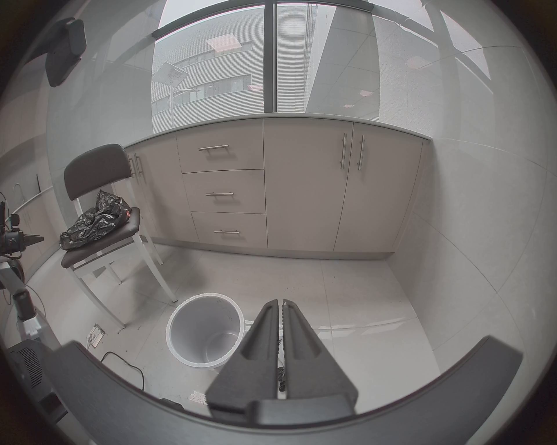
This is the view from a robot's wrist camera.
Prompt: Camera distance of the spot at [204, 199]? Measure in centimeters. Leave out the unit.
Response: 74.5

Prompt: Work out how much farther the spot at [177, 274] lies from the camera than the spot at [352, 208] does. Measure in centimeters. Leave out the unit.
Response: 12.2

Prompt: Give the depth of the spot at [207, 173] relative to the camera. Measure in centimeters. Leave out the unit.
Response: 67.3

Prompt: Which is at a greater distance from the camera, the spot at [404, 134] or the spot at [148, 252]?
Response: spot at [148, 252]

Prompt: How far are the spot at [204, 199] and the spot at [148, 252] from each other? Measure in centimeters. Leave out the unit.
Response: 74.9

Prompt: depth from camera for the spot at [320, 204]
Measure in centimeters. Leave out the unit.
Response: 68.2

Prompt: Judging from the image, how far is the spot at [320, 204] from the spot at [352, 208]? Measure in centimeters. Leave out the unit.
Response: 15.8

